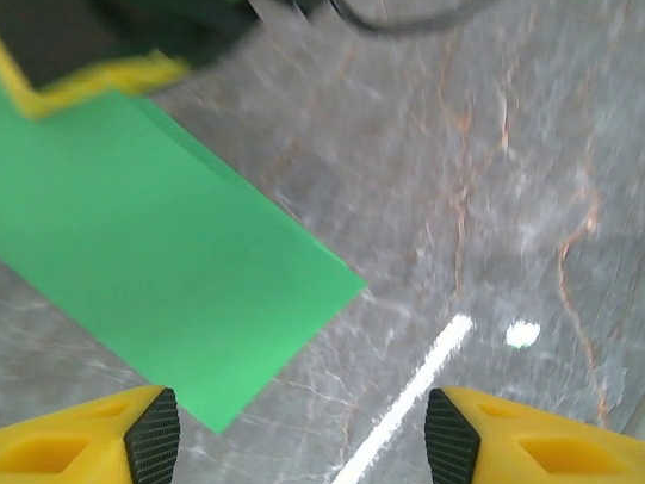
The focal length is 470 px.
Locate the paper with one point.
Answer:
(124, 234)

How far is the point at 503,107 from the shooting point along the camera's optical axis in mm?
267

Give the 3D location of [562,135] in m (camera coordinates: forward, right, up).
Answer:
(0.274, 0.137, 0.061)

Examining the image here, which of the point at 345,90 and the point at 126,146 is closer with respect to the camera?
the point at 126,146

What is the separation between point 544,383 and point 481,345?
39 mm

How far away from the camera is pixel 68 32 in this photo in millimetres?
116

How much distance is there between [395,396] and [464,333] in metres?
0.05

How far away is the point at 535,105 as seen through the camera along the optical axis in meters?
0.27

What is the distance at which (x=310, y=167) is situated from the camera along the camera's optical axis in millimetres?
230

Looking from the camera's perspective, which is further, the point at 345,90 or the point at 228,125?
the point at 345,90

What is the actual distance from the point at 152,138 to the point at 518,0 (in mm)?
246

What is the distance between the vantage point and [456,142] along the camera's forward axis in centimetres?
25.4

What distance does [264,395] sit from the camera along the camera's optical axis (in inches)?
8.08

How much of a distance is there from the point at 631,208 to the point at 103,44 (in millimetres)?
286

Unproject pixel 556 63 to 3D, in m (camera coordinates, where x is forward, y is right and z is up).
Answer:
(0.282, 0.138, 0.106)

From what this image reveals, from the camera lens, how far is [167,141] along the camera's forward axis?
14.8 cm

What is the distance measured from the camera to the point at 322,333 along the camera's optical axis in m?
0.22
